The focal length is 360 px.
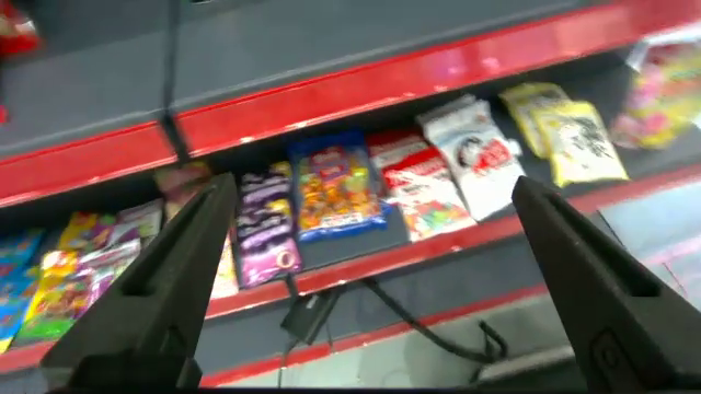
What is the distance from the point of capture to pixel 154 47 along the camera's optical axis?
367 mm

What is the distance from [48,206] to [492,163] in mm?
991

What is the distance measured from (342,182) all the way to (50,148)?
1.511 ft

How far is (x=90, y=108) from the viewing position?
1.063ft

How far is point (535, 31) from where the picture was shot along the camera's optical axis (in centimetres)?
31.4

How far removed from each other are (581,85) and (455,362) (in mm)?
772

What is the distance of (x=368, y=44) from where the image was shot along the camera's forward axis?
317mm

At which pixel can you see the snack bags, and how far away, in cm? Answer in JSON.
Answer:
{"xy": [328, 197], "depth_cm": 68.5}

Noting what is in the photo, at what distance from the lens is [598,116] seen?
73.2 cm

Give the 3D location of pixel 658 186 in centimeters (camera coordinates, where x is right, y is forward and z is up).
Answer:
(60.8, 69.2, 3.8)

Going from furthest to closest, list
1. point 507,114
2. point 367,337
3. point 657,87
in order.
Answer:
point 367,337 > point 507,114 > point 657,87

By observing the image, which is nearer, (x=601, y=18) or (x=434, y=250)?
(x=601, y=18)

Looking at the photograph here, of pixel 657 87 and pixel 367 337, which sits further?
pixel 367 337

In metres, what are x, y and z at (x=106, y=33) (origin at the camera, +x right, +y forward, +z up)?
(-0.274, 0.399, 0.195)

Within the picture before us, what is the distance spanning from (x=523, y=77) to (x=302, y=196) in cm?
55.8

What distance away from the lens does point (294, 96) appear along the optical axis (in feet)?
1.030

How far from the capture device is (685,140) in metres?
0.699

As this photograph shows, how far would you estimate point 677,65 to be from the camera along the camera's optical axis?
59.5 cm
